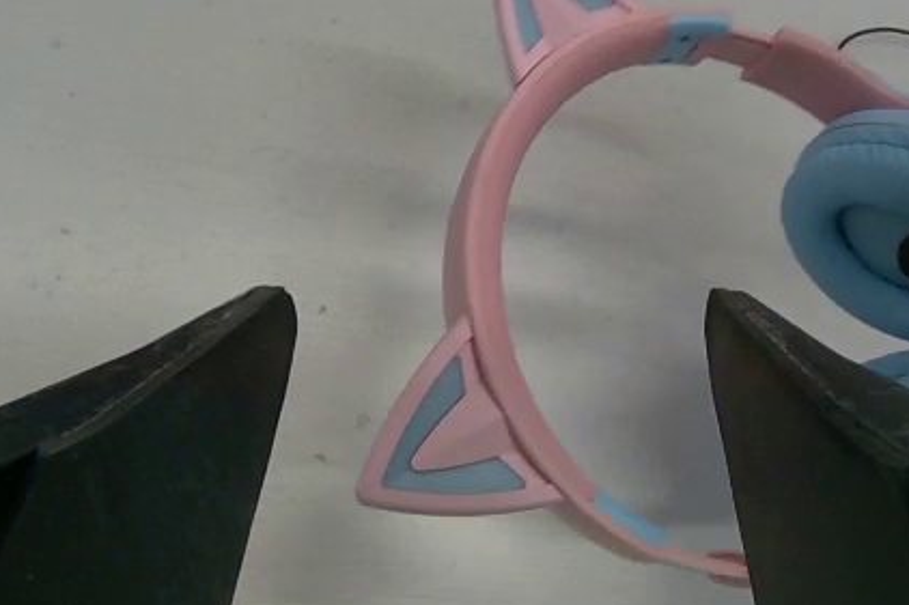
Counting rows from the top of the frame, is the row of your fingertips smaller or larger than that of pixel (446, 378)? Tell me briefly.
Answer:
The row number is smaller for the fingertips.
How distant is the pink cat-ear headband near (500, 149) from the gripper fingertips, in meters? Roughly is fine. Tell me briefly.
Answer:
The pink cat-ear headband near (500, 149) lies roughly 0.09 meters from the fingertips.
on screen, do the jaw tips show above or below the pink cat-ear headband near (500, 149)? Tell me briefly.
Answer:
The jaw tips appear below the pink cat-ear headband near (500, 149) in the camera image.
